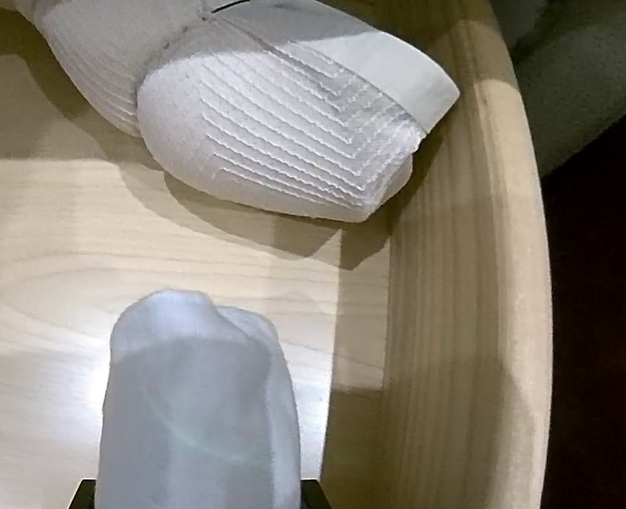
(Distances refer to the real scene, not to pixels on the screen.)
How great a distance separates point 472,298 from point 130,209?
0.375ft

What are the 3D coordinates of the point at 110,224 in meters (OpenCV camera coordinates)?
(-0.068, -0.012, 0.155)

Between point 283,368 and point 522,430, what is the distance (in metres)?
0.05

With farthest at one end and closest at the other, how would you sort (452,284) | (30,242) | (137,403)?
(30,242)
(452,284)
(137,403)

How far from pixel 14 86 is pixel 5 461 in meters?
0.15

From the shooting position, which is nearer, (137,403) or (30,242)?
(137,403)

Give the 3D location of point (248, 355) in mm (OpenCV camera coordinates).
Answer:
(-13, 21, 97)

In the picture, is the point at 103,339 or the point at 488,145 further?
the point at 103,339

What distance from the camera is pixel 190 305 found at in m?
0.10

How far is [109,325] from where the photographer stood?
143 mm

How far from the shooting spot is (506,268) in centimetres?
9.5

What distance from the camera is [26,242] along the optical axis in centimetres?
14.7

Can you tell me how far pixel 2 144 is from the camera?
0.16 meters

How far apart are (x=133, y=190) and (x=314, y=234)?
0.07 m

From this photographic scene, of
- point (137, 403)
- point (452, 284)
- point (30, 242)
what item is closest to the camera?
point (137, 403)

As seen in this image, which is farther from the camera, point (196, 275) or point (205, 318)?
point (196, 275)

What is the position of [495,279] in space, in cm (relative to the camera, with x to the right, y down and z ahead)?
(3.9, 0.3, 9.7)

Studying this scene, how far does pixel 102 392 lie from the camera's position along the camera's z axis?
135mm

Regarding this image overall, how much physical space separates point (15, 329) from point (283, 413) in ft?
0.33

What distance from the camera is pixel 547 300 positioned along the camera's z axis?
0.09m

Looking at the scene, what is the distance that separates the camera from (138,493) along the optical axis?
0.08 meters

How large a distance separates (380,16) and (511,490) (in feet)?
0.64

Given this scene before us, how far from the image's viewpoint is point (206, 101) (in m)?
0.11
